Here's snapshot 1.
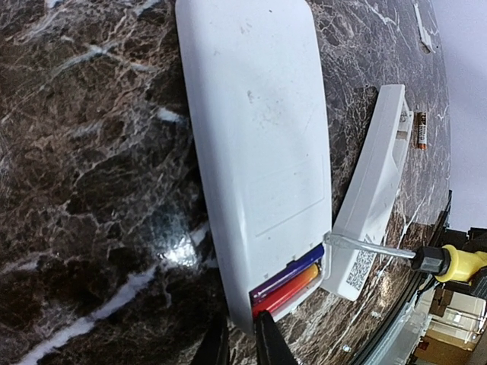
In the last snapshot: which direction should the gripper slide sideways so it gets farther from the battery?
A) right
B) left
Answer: B
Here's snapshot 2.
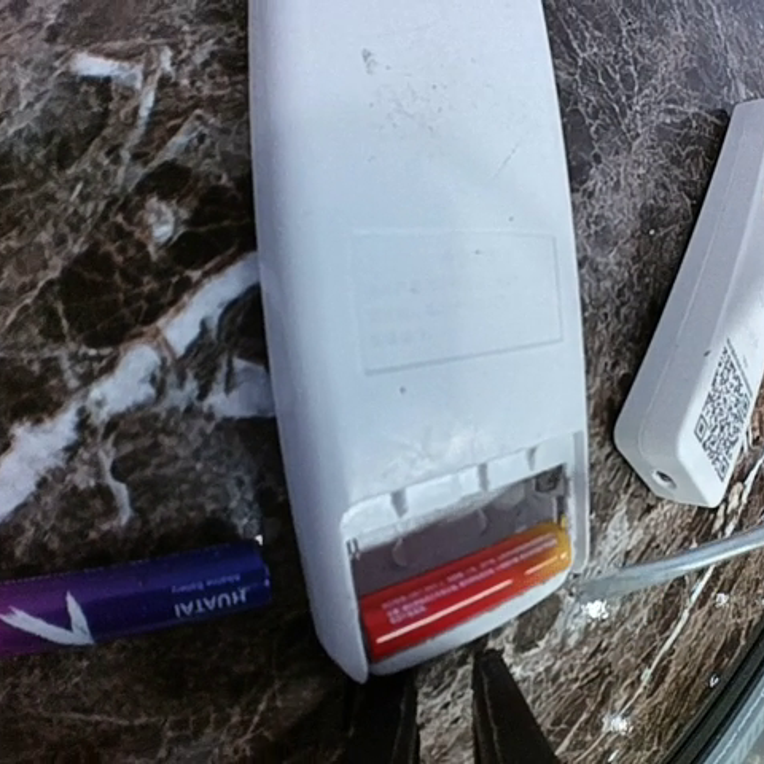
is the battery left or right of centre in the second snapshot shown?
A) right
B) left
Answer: B
